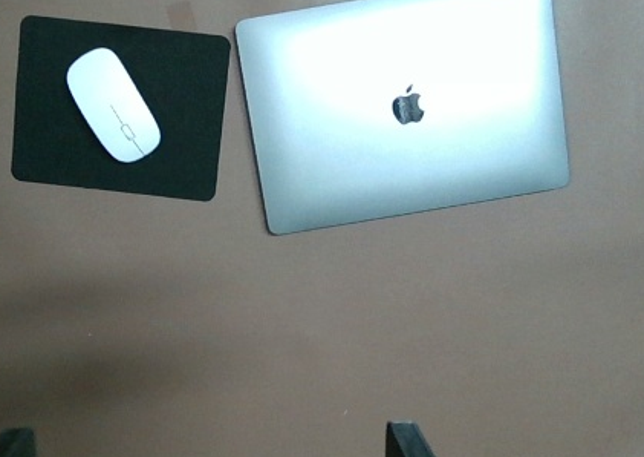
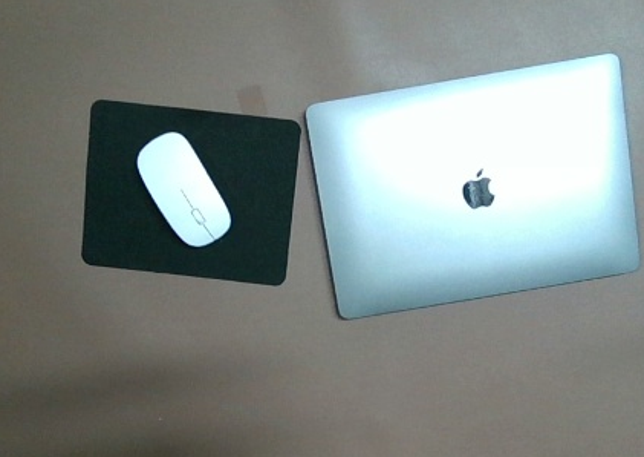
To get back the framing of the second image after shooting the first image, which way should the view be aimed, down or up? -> up
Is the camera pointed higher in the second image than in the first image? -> yes
